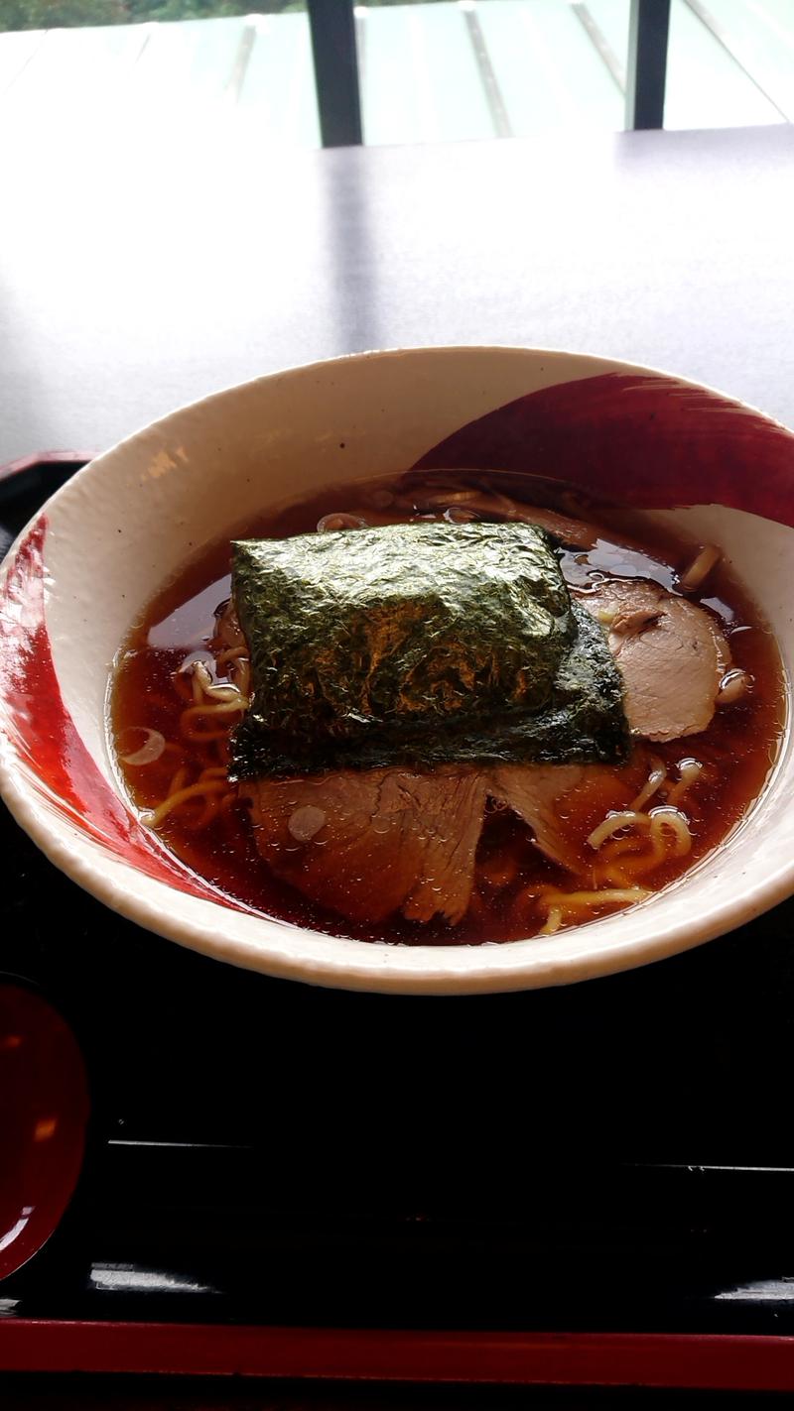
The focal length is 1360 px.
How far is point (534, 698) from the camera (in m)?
0.338
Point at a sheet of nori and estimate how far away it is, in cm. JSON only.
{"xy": [420, 653], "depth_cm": 33.4}
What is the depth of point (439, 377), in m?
0.391
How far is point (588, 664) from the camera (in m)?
0.352
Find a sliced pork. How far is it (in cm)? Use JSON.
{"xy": [661, 654], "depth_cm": 36.1}
